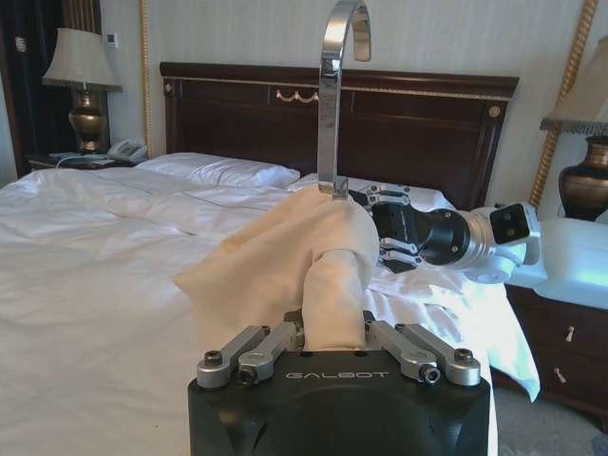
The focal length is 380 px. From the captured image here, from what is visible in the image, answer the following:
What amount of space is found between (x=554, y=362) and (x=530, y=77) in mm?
1167

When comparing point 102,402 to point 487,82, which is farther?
point 487,82

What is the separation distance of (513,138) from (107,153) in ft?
7.380

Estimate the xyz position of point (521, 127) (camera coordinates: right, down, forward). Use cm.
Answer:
(95.8, -46.9, 165.5)

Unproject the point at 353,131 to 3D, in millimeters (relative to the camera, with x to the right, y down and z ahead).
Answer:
(244, -516, 1905)

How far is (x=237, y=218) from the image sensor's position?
113.8 centimetres

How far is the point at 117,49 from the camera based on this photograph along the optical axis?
2.443 meters

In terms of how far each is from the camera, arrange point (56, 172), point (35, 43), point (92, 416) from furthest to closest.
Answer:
point (35, 43)
point (56, 172)
point (92, 416)

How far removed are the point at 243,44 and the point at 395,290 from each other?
178.4 centimetres

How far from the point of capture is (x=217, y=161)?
2.068 metres

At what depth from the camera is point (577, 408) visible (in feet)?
4.433

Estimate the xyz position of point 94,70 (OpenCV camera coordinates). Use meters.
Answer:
(-1.273, -0.977, 2.233)

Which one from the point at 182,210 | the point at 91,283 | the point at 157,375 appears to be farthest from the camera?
the point at 182,210

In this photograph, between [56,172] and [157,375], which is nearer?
[157,375]

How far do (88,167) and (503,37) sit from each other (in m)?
2.173

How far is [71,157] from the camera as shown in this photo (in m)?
2.229

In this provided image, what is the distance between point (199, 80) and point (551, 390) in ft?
7.485

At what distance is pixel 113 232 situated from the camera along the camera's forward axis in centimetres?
106.1

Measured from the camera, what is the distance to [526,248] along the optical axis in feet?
1.501

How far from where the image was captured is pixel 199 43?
7.174 feet

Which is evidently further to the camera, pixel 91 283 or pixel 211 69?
pixel 211 69

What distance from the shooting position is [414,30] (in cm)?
172.6

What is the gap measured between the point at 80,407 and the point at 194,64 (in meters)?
2.098
